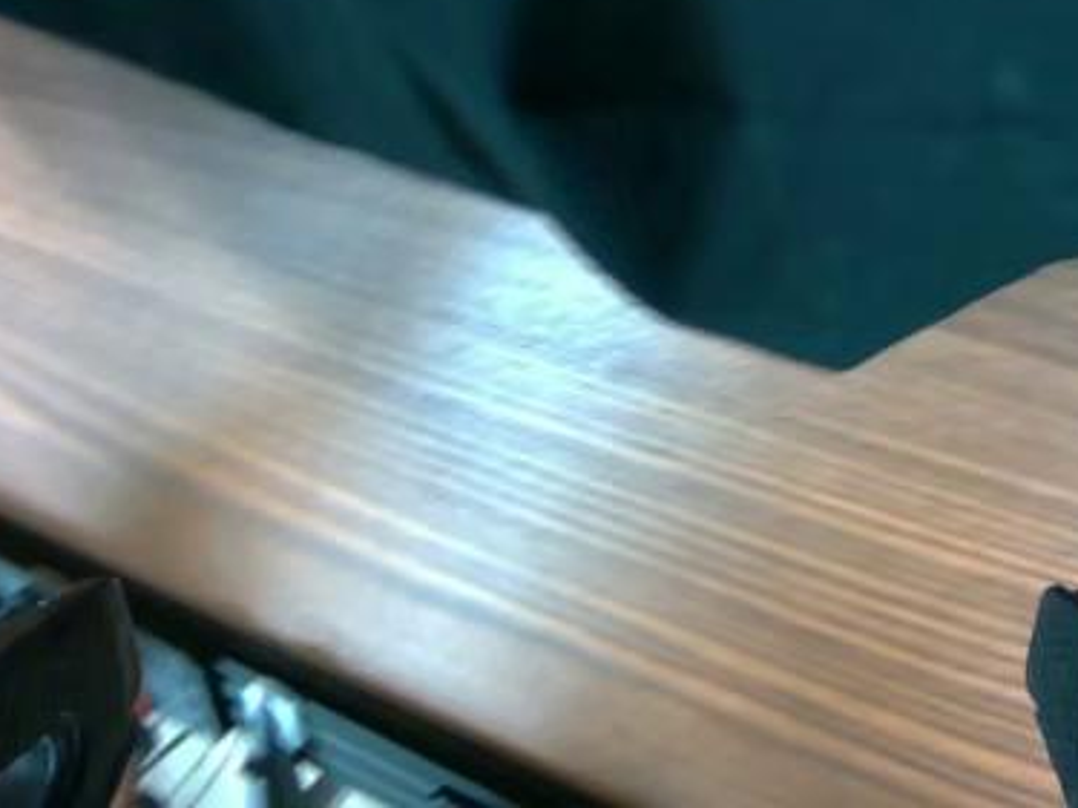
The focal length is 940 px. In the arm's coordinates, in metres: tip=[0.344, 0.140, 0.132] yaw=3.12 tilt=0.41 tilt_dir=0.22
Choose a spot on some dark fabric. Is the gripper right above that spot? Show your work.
Dark fabric: pixel (832, 27)
Going straight down, the gripper lands at: (850, 160)
Error right in the picture ≈ -0.008 m
Error up in the picture ≈ 0.028 m
Picture right, in the arm's axes = (cos(yaw), sin(yaw)) = (cos(3.12), sin(3.12)) = (-1.000, 0.022)
Picture up, in the arm's axes = (-sin(yaw), cos(yaw)) = (-0.022, -1.000)
Move = error right * picture right + error up * picture up = -0.008 * (-1.000, 0.022) + 0.028 * (-0.022, -1.000) = (0.007, -0.028) m
Target = tip + move = (0.344, 0.140) + (0.007, -0.028) = (0.351, 0.112) m
Distance to move = sqrt(0.007^2 + (-0.028)^2) = 0.029 m
Lined up (within 0.02 m)? 0.029 >= 0.02, so no
